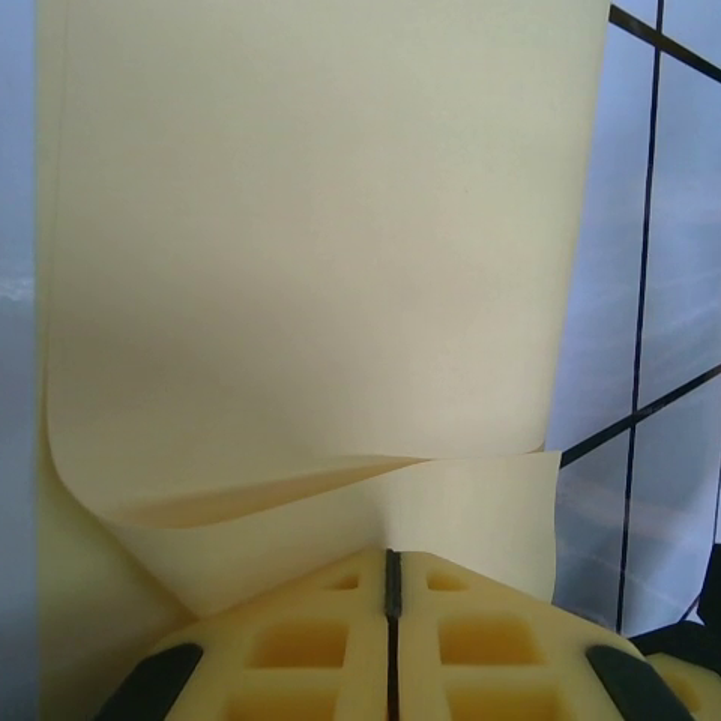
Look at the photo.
### Need to align with the paper seen at 319,203: what's my horizontal and vertical correction? Use millimetres. Number only. Positive means right and up.
-10, 56

### What's the remaining forward stroke to the paper seen at 319,203? Use millimetres. Number only.
12

